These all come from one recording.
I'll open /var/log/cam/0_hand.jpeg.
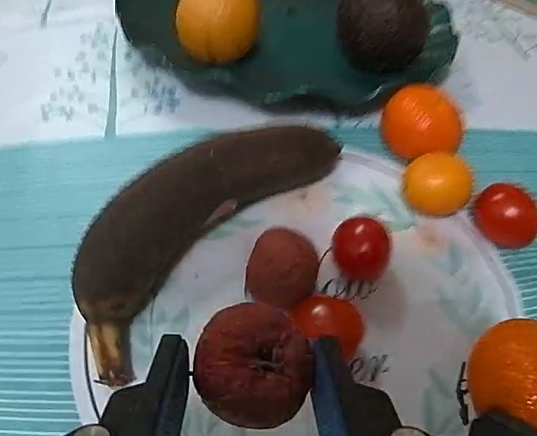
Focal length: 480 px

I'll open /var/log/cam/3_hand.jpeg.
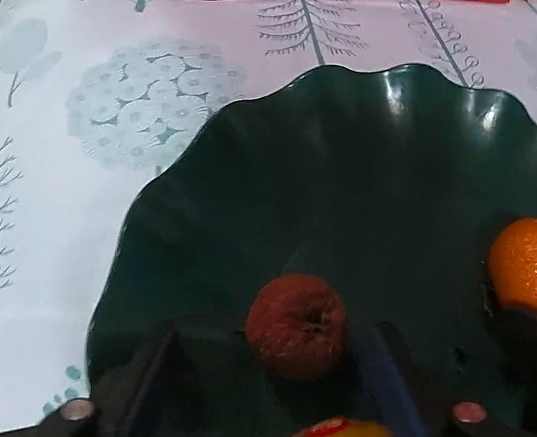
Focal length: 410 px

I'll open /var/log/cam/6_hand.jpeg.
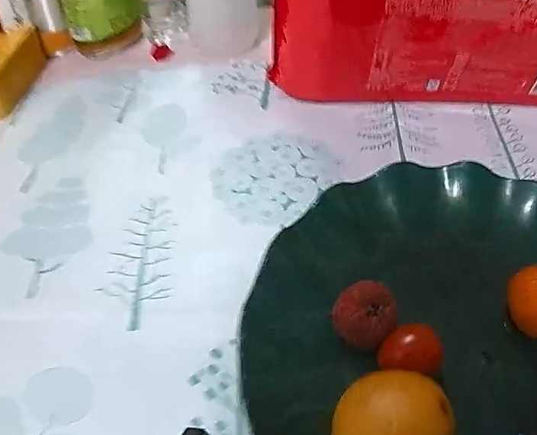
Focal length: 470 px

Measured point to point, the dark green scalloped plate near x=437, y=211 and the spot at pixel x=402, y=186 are 26 millimetres apart.
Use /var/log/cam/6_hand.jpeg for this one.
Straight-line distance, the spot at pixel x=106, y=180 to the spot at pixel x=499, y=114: 309 millimetres.
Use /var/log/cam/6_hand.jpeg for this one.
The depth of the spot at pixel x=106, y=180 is 321 millimetres.
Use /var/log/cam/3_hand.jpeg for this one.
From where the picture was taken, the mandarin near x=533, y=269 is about 120 millimetres away.
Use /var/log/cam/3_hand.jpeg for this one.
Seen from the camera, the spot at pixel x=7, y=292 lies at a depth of 138 millimetres.
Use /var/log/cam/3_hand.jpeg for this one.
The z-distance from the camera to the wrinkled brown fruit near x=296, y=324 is 113 millimetres.
